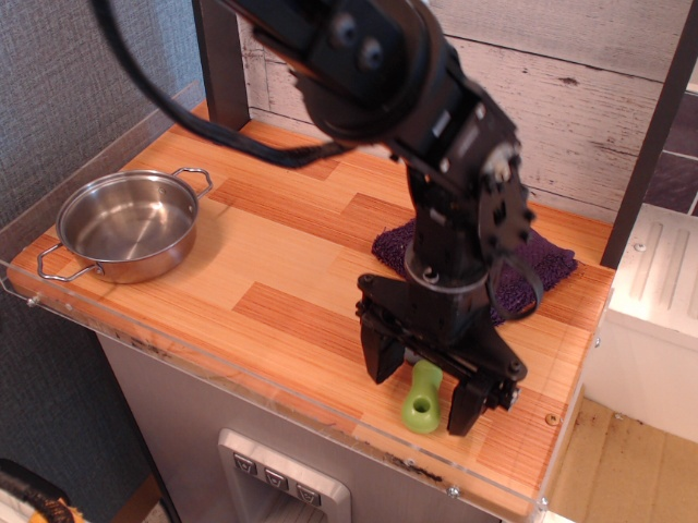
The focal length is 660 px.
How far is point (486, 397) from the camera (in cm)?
33.7
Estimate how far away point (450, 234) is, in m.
0.284
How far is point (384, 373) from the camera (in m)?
0.394
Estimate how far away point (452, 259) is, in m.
0.291
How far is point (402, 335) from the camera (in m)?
0.364
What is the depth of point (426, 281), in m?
0.302
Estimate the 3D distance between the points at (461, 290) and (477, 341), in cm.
4.6
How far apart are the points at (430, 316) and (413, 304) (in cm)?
1.0
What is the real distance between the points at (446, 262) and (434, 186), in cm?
3.4
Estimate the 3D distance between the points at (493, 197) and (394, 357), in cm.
15.9
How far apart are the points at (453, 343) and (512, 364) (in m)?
0.030
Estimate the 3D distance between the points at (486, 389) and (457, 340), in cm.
2.8
